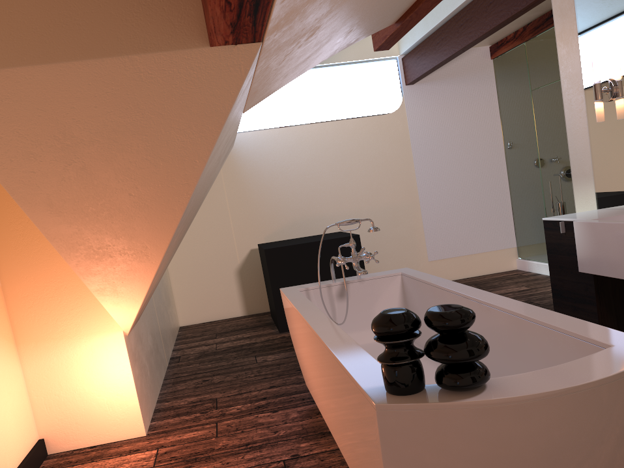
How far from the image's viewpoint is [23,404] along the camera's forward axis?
2930 mm

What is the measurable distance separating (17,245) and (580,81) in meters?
3.30

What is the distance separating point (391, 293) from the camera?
3.37 m

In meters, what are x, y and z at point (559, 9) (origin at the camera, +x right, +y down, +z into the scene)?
(1.51, -1.37, 3.61)

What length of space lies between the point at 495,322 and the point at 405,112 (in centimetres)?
447

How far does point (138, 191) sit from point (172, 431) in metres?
1.77

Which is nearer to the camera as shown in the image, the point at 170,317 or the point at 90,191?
the point at 90,191

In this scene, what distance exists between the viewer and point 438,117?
644 centimetres

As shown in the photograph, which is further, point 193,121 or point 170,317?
point 170,317

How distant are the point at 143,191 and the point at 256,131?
4328mm

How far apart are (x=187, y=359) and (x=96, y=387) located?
5.30 ft

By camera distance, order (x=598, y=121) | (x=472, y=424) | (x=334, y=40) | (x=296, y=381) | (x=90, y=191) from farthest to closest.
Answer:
(x=296, y=381)
(x=598, y=121)
(x=334, y=40)
(x=90, y=191)
(x=472, y=424)

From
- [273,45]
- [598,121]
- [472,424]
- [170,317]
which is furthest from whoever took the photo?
[170,317]

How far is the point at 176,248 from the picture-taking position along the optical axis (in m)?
3.30

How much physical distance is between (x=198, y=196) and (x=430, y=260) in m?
4.33

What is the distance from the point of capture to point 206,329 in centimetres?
577

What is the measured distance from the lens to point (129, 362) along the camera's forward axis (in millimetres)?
3084

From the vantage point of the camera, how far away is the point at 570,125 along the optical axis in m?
3.65

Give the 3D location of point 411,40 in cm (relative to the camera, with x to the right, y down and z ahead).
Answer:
(101, -197, 598)

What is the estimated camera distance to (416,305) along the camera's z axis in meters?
3.20

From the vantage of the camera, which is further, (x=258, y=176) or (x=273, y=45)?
(x=258, y=176)

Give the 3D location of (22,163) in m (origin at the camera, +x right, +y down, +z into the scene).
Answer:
(-0.82, -0.20, 1.64)

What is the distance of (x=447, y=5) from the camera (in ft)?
16.6
